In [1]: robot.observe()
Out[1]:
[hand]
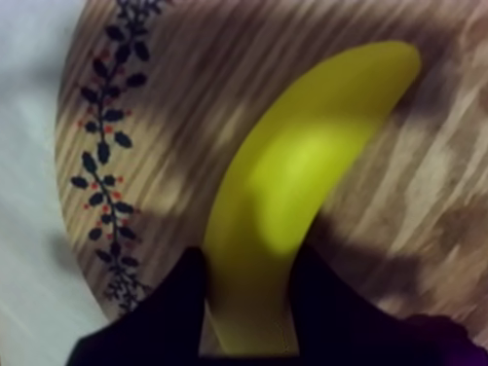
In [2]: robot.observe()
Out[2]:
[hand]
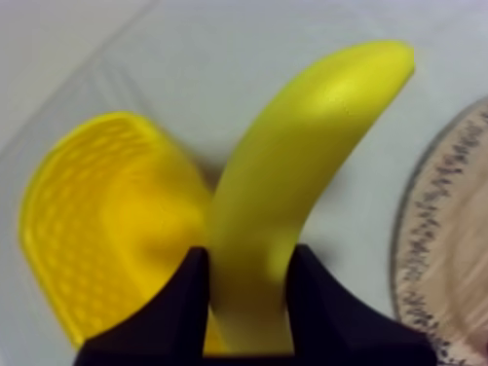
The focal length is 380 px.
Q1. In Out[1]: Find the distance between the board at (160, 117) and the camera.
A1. Approximately 136 mm.

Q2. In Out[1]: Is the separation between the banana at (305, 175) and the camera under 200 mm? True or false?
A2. True.

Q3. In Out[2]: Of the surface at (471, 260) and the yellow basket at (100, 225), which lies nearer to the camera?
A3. Pretty sure it's the surface at (471, 260).

